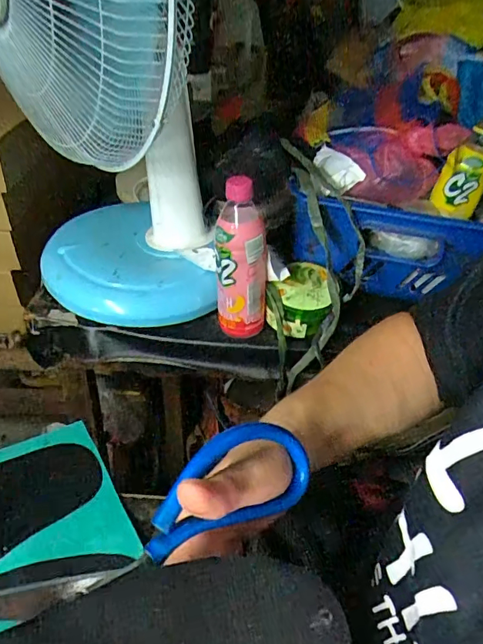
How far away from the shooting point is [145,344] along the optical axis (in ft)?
2.086

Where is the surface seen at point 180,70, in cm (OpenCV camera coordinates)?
(-5.3, -21.6, 40.4)

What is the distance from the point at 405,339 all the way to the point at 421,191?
314 millimetres

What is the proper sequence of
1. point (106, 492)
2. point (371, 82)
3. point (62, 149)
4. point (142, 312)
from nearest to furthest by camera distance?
point (106, 492), point (62, 149), point (142, 312), point (371, 82)

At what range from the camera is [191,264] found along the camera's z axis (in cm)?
66.4

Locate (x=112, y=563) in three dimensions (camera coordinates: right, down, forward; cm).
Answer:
(-8.5, 16.0, 31.2)

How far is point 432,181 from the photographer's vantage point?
605 mm

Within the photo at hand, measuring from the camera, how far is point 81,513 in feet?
1.099

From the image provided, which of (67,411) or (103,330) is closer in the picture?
(103,330)

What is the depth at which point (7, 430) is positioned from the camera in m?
1.247

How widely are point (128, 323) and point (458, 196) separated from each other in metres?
0.457

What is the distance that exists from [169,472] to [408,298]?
729mm

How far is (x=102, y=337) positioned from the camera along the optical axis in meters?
0.636

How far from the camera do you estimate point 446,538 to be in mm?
236

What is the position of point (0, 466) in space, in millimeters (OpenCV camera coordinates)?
(-187, 113, 366)

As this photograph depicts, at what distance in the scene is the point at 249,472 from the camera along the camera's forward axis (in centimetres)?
23.3

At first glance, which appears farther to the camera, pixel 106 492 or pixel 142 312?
pixel 142 312

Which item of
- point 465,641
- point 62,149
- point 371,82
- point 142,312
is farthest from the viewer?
point 371,82

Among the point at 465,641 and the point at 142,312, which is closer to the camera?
the point at 465,641

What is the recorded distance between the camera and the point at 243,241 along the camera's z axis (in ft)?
1.752

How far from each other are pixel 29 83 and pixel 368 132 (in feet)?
1.325

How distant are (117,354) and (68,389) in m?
0.483

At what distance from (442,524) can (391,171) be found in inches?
18.62
